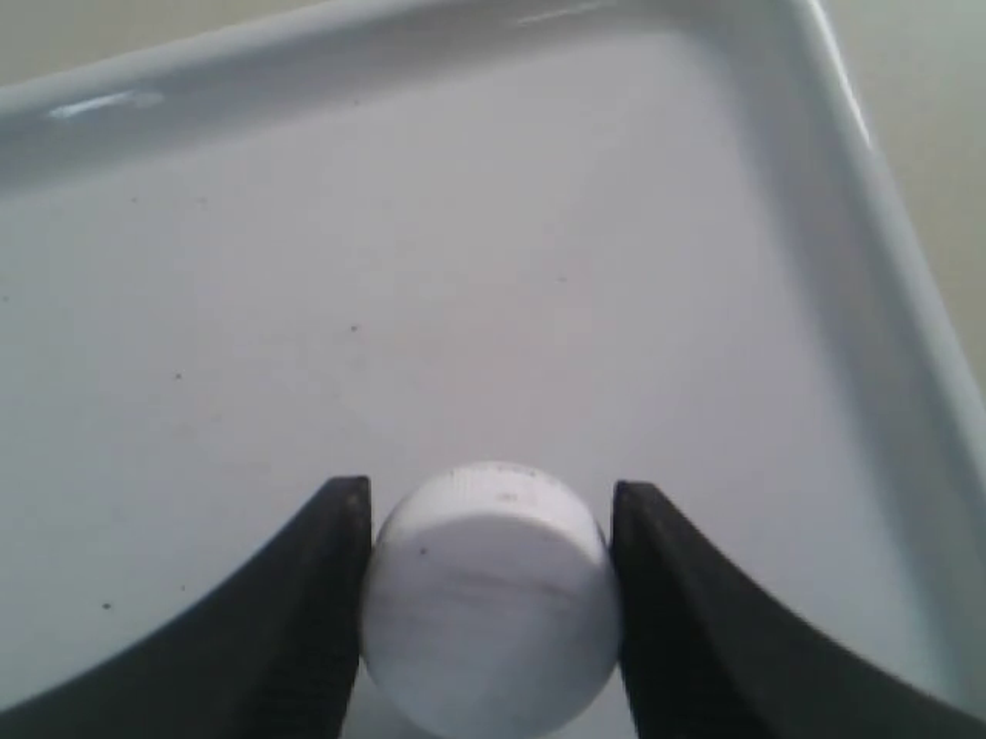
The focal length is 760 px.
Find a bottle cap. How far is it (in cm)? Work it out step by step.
Position in the image: (490, 605)
Endpoints: (362, 600), (617, 600)
Apparent size = 617 - 362 = 255 px
Real size ≈ 3.2 cm
Distance from the camera = focal length · real size / apparent size = 760 · 3.2 / 255 = 9.5 cm
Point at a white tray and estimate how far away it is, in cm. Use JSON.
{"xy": [464, 231], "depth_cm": 15.7}
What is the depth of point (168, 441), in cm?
15.1
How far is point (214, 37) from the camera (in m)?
0.161
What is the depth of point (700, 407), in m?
0.149
